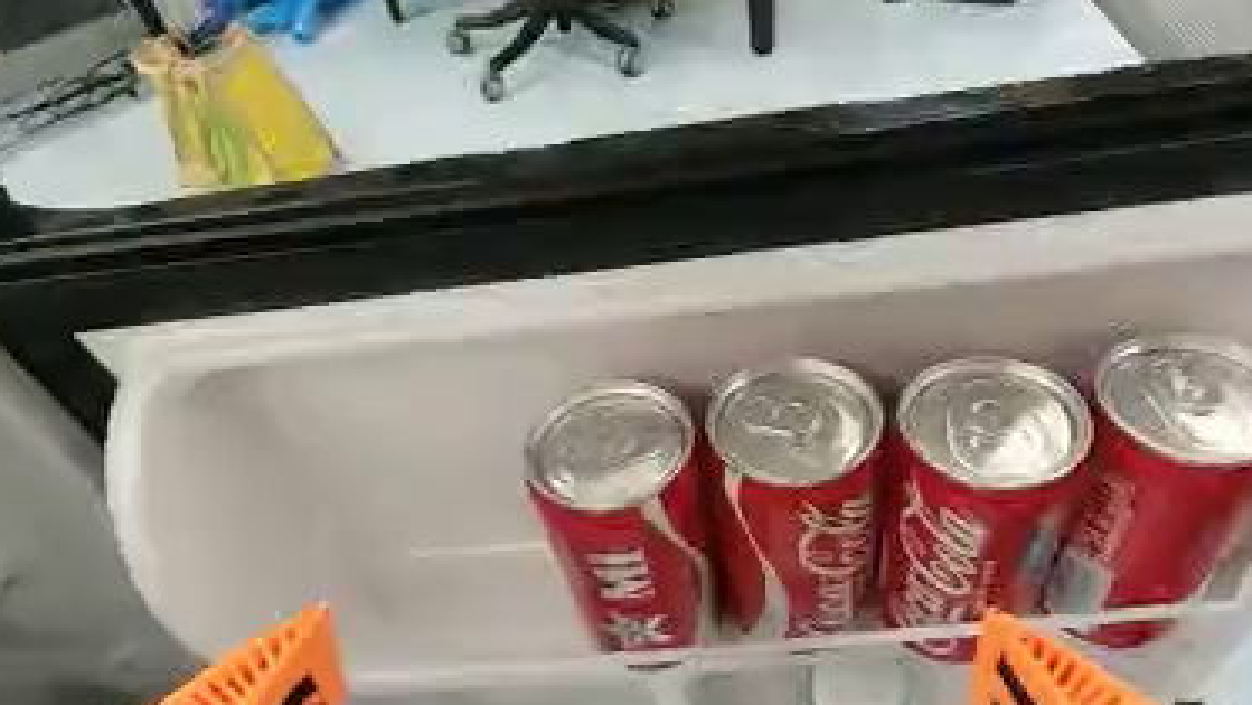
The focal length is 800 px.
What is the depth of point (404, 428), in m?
0.289
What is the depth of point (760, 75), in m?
2.081
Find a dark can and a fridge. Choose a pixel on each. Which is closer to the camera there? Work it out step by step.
Dark can: pixel (1203, 421), depth ≈ 22.3 cm
Fridge: pixel (307, 374), depth ≈ 27.0 cm
Depths: 22.3 < 27.0
Answer: dark can
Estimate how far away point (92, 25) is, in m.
2.682
